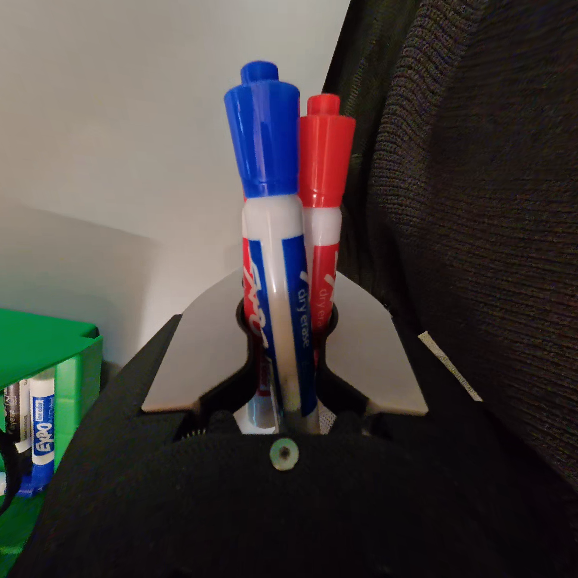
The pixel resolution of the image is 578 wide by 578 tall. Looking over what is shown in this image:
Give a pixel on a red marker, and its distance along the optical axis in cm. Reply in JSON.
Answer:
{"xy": [325, 200], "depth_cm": 7.3}

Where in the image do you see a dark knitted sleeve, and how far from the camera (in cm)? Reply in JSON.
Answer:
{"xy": [469, 219], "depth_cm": 15.8}

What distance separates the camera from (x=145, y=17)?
14.9cm

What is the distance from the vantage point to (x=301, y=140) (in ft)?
0.22

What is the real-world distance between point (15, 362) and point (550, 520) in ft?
1.01

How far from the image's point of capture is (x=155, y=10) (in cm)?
14.8

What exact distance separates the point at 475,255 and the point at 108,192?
25.5 centimetres

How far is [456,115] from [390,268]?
0.395 feet

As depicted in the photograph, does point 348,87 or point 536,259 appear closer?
point 536,259

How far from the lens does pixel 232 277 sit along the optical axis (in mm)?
116

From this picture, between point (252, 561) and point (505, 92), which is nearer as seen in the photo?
point (252, 561)

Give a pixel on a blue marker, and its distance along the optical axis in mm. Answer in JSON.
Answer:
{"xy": [272, 219], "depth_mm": 63}

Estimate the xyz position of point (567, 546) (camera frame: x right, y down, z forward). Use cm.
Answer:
(14.4, 13.3, 12.5)

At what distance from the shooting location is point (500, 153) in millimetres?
144

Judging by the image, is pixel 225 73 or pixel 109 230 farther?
pixel 109 230

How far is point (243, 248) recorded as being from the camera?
79 mm

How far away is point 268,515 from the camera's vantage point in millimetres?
42

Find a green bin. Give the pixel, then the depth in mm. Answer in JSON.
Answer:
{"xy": [78, 359], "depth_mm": 158}

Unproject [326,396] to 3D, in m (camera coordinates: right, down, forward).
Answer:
(0.011, 0.033, 0.074)

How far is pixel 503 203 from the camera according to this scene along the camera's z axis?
14.4 centimetres

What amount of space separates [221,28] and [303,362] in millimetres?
210
